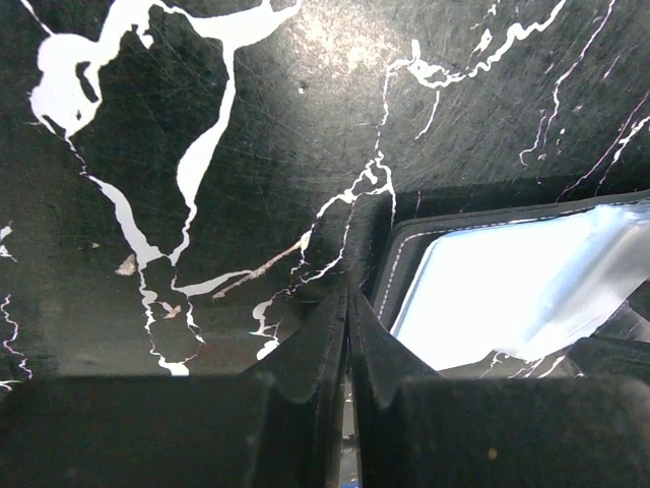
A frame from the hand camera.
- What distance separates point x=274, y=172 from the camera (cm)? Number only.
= 11.1
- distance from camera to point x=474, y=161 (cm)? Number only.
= 12.6
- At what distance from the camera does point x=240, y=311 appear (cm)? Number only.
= 14.5
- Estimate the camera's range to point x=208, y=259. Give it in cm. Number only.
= 12.6
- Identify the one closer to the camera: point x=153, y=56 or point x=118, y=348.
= point x=153, y=56
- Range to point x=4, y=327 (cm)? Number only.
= 12.3
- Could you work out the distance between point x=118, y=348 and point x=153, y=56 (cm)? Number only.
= 9.4
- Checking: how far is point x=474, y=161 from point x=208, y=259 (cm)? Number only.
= 8.2
